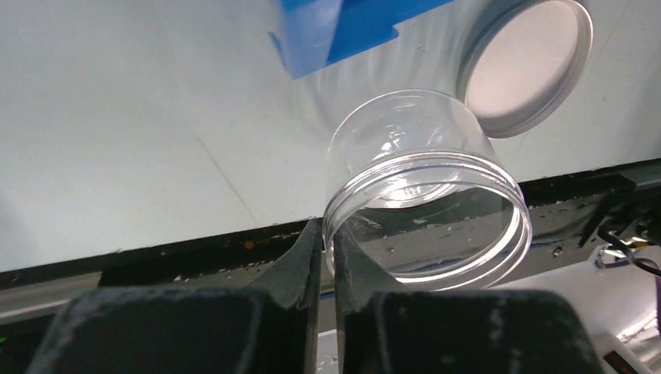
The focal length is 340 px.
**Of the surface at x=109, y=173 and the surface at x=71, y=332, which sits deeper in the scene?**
The surface at x=109, y=173

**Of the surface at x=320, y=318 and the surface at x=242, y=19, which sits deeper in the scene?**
The surface at x=320, y=318

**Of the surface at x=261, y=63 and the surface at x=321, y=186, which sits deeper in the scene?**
The surface at x=321, y=186

